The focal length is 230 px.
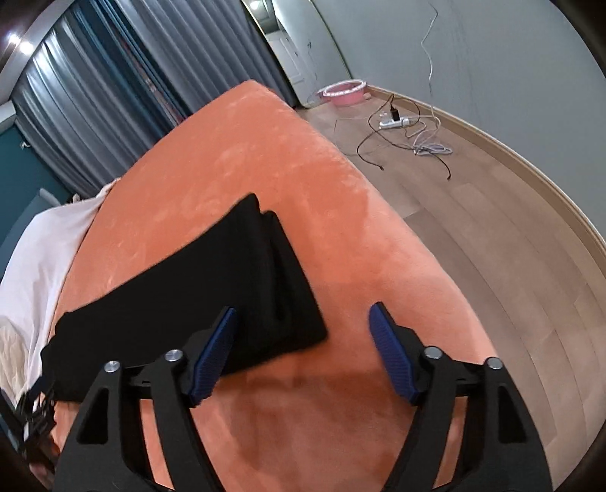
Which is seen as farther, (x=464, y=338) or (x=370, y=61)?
(x=370, y=61)

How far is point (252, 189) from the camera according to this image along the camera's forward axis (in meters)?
0.233

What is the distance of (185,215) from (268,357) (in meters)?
0.225

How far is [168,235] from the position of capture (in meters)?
0.261

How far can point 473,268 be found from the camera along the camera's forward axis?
540 mm

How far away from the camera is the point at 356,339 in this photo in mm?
108

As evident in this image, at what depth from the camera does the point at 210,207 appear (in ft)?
0.824

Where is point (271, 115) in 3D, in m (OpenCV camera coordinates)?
(-0.058, -0.244, 0.384)

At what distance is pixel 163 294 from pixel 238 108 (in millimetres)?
592

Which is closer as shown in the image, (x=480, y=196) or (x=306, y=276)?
(x=306, y=276)

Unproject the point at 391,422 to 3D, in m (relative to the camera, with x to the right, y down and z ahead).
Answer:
(0.039, 0.078, 0.076)

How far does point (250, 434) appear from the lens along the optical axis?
9.3 cm

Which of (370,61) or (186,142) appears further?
(370,61)

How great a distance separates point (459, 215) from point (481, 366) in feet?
2.500

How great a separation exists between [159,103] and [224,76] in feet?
1.793

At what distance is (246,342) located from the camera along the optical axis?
11.4 cm

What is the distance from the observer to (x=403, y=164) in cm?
89.0

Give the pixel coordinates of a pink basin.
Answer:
[342,90]
